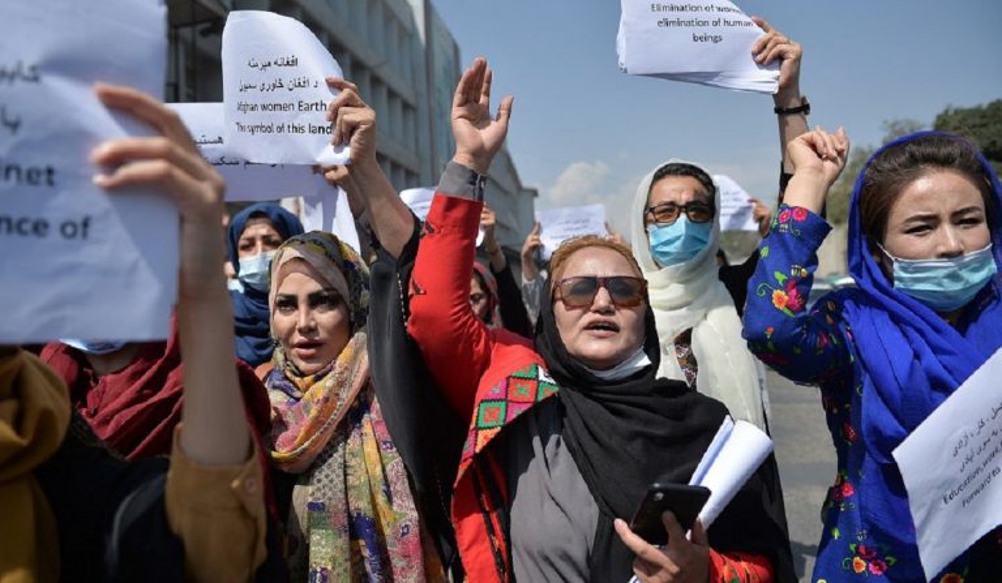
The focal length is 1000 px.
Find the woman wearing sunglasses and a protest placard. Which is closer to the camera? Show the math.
Woman wearing sunglasses: pixel (697, 269), depth ~ 202.8 cm
Protest placard: pixel (277, 91), depth ~ 169.3 cm
Depths: 169.3 < 202.8
Closer: protest placard
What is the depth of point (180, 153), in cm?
97.1
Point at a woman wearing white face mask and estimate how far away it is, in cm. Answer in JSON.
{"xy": [253, 273], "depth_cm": 226.6}
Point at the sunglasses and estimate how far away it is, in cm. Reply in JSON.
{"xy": [594, 283], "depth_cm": 150.0}
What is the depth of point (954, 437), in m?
1.308
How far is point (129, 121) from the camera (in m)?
0.957
